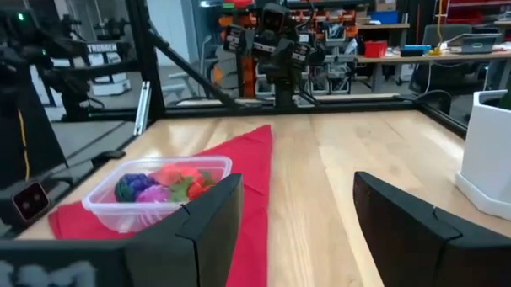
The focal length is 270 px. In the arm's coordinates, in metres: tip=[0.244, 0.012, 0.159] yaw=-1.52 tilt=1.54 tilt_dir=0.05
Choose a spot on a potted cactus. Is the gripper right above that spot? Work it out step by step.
Potted cactus: pixel (497, 181)
Where the gripper would land: below the image
Offset right in the image: about 0.261 m
Offset up in the image: about 0.193 m
Image right, in the arm's axes = (cos(yaw), sin(yaw)) = (cos(-1.52), sin(-1.52)) = (0.051, -0.999)
Image up, in the arm's axes = (-sin(yaw), cos(yaw)) = (0.999, 0.051)
Move = offset right * image right + offset up * image up = 0.261 * (0.051, -0.999) + 0.193 * (0.999, 0.051) = (0.206, -0.251) m
Goal = tip + move = (0.244, 0.012) + (0.206, -0.251) = (0.450, -0.239) m
Length of the move = sqrt(0.206^2 + (-0.251)^2) = 0.325 m
Lined up (within 0.02 m)? 0.325 >= 0.02, so no
